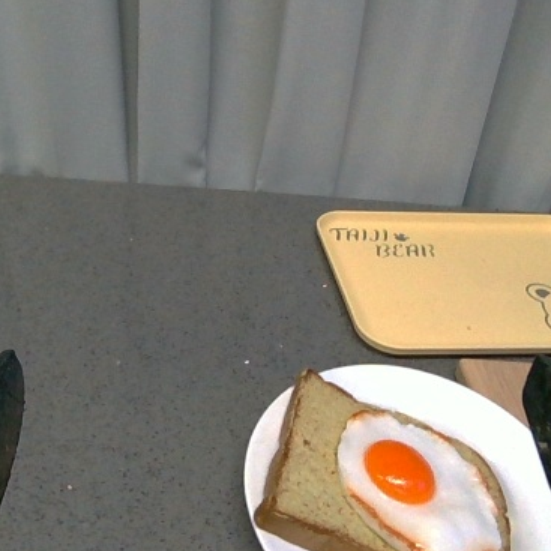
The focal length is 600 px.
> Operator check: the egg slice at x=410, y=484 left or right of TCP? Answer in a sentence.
With the gripper as reference, the egg slice at x=410, y=484 sits to the right.
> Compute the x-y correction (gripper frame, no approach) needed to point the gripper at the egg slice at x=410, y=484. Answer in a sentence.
The alignment correction needed for the egg slice at x=410, y=484 in the gripper's own frame is 10.2 centimetres right and 21.3 centimetres down.
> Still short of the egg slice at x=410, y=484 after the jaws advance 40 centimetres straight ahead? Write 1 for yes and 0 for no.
0
